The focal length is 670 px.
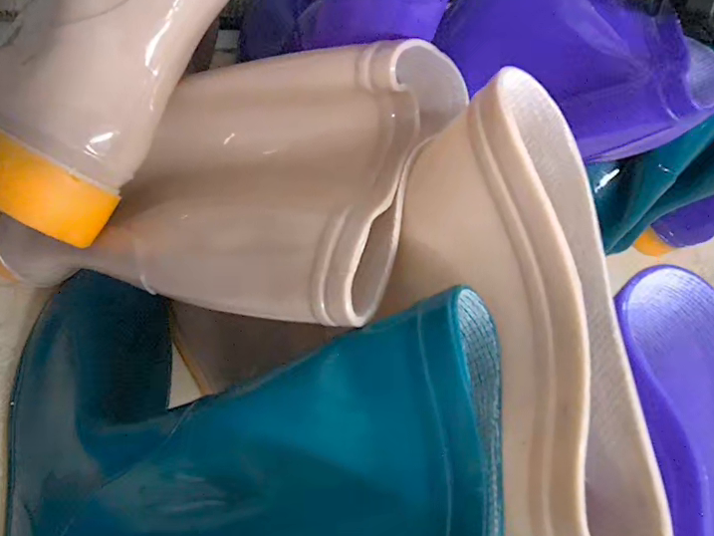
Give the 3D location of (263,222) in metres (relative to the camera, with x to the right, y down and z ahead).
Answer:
(-0.040, -0.019, 0.280)

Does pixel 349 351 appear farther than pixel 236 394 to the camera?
No

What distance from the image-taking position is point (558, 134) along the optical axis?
0.252 meters

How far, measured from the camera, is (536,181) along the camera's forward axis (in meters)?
0.233

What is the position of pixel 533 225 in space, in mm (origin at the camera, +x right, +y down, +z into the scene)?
(61, -15, 235)

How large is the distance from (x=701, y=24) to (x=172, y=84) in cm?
27.7

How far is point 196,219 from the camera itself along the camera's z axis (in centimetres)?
30.0

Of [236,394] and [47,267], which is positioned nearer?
[236,394]

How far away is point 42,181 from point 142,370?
123 mm

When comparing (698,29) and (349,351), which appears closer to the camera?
(349,351)

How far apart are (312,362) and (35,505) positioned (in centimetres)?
16.4

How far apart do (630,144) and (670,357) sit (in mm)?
215

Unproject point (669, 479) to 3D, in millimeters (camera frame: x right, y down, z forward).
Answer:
(95, 59, 213)

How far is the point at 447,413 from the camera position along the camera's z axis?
221 millimetres

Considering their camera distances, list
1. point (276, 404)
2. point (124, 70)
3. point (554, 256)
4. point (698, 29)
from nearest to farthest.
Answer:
point (554, 256) < point (276, 404) < point (124, 70) < point (698, 29)

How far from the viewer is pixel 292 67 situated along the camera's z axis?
0.994ft

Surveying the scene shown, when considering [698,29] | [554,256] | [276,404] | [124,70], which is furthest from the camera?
[698,29]

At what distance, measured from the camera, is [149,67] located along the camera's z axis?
301 mm

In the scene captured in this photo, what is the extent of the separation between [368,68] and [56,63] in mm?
141

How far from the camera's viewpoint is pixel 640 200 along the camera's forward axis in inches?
20.30

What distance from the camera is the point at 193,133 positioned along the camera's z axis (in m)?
0.331

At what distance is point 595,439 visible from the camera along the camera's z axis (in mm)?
210

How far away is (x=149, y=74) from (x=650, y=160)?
1.194 feet
